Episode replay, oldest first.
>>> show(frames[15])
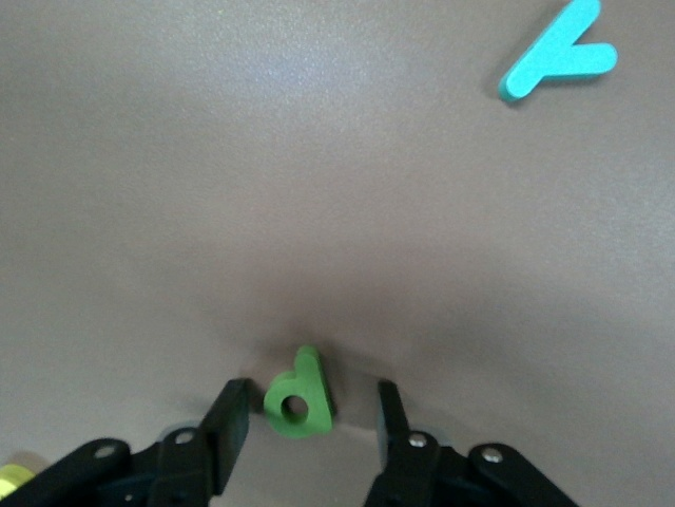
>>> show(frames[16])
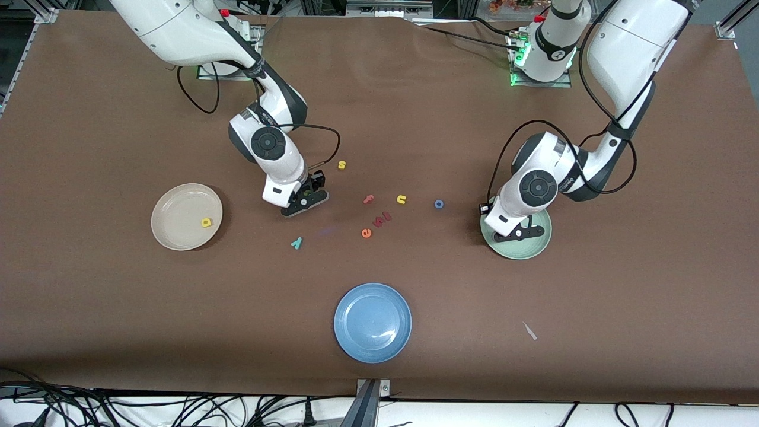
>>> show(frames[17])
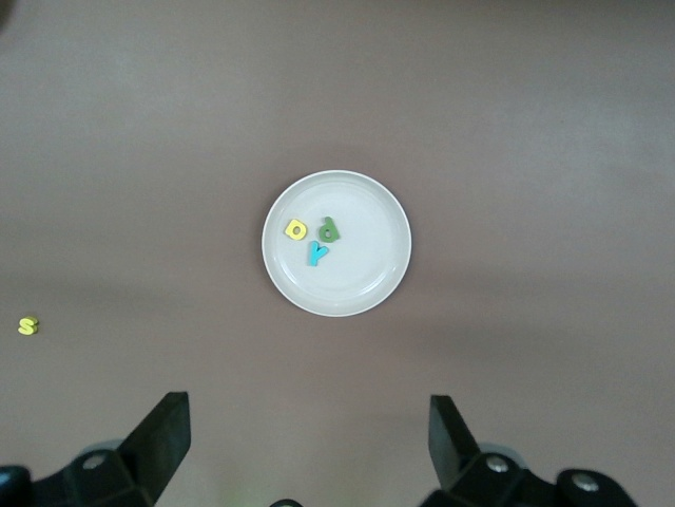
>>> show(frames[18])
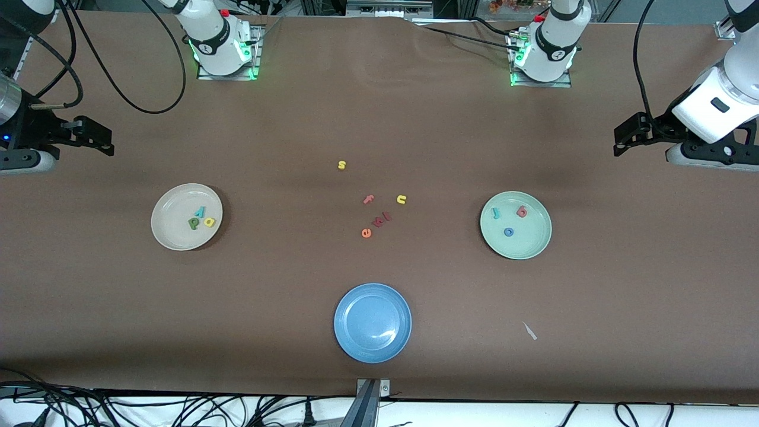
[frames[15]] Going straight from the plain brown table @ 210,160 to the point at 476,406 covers 0.13 m.
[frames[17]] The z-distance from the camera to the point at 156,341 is 0.59 m.
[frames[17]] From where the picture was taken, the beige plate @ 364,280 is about 0.58 m away.
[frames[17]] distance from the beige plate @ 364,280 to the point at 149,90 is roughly 0.38 m
